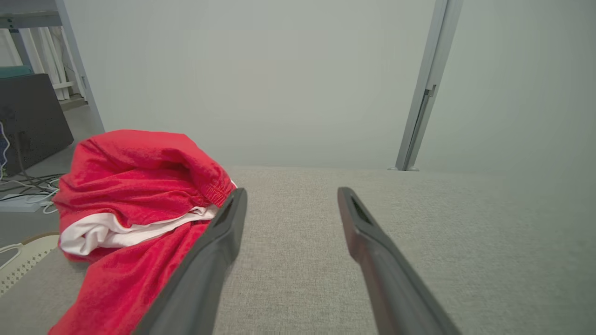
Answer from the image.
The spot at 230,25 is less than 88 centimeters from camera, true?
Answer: yep
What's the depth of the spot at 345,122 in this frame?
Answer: 69.4 centimeters
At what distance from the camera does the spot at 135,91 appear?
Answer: 66.5 centimeters
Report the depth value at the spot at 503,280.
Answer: 22.1 centimeters
